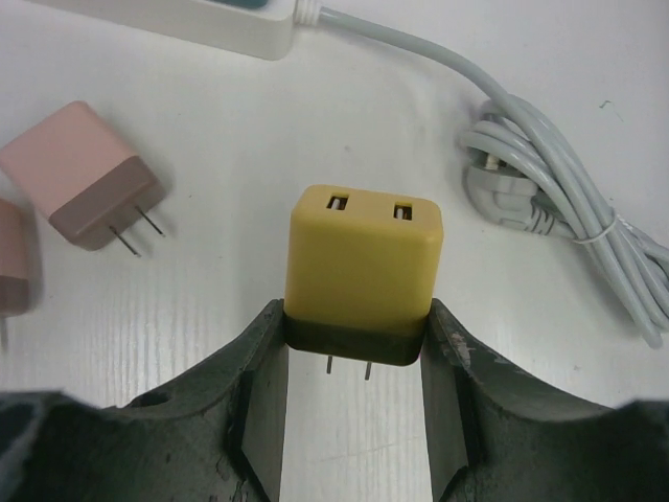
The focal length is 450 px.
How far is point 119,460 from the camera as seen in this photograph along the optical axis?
1.88 inches

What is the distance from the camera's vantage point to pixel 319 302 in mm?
124

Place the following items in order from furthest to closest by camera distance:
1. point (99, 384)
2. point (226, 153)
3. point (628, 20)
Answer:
point (628, 20), point (226, 153), point (99, 384)

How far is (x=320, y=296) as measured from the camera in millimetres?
123

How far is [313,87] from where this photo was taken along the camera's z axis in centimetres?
22.9

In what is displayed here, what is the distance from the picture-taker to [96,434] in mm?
43

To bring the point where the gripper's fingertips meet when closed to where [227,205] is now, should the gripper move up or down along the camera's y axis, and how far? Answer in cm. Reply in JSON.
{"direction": "up", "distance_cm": 4.0}

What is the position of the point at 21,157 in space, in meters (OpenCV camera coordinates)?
(-0.117, -0.035, 0.175)

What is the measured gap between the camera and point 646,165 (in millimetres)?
266

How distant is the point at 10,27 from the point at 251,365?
0.679 feet

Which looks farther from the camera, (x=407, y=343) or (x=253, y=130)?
(x=253, y=130)

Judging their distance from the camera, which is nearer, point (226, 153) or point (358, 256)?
point (358, 256)

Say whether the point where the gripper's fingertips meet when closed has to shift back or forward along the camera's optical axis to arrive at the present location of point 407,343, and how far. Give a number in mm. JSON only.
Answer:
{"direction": "back", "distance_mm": 21}

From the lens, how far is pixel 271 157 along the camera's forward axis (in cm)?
22.1

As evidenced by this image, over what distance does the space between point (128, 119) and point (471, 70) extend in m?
0.160

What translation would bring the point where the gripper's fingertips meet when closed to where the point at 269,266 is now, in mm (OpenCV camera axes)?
(-38, -12, 65)

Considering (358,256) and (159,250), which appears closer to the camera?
(358,256)

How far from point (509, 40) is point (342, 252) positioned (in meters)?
0.213

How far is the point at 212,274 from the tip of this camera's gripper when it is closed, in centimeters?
8.6

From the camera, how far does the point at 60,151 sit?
17.8 cm

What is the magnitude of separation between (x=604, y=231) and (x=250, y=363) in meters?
0.193

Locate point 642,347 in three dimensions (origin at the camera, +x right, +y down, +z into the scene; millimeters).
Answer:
(178, 56, 248)

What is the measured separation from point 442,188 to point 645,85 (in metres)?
0.163

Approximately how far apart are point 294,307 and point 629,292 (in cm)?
18.2

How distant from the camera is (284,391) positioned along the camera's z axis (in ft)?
0.428

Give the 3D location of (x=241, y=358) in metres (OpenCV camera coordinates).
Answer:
(-0.019, 0.022, 0.096)

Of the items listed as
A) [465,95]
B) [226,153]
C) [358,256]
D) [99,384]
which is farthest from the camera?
[465,95]
